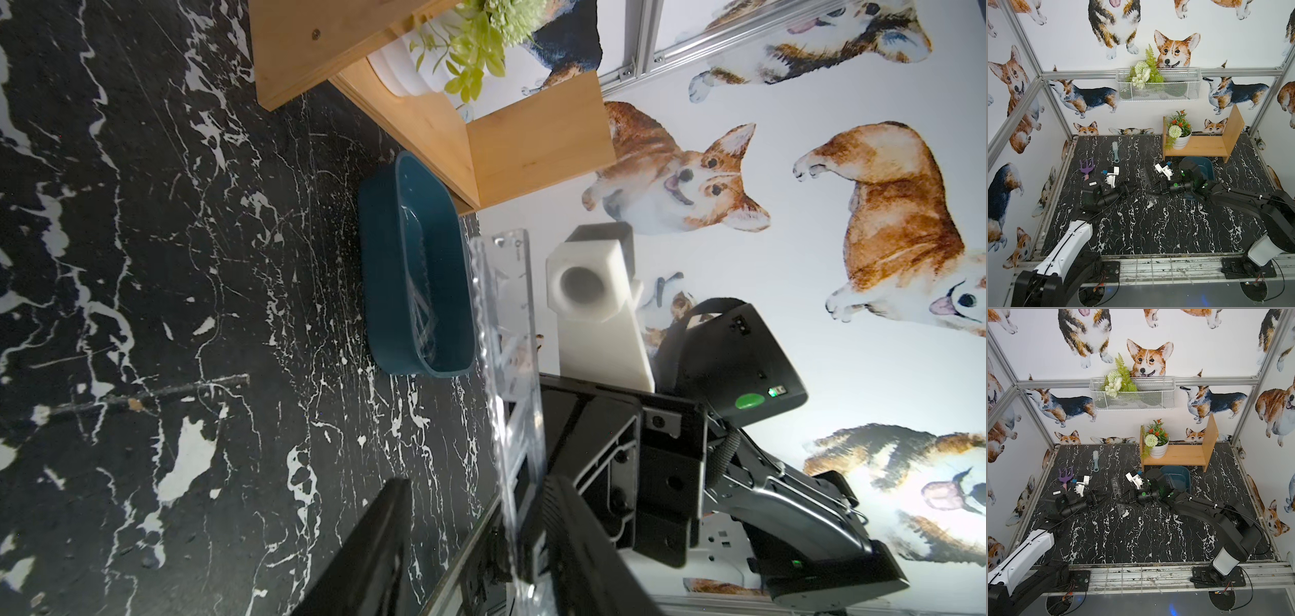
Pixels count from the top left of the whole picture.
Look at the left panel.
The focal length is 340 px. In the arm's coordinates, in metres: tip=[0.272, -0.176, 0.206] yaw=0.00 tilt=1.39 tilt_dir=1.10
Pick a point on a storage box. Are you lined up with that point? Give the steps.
Storage box: pixel (374, 255)
Going straight down, the gripper lands at: (85, 517)
Offset right in the picture ≈ 0.111 m
Offset up in the picture ≈ 0.228 m
Picture right, in the arm's axes = (cos(yaw), sin(yaw)) = (cos(0.00), sin(0.00)) = (1.000, 0.000)
Picture up, in the arm's axes = (-sin(yaw), cos(yaw)) = (0.000, 1.000)
Move = offset right × picture right + offset up × picture up = 0.111 × (1.000, 0.000) + 0.228 × (0.000, 1.000) = (0.111, 0.228) m
Target = tip + move = (0.272, -0.176) + (0.111, 0.228) = (0.383, 0.052) m
Length of the move = √(0.111² + 0.228²) = 0.254 m
Lined up (within 0.02 m)? 0.254 ≥ 0.02, so no
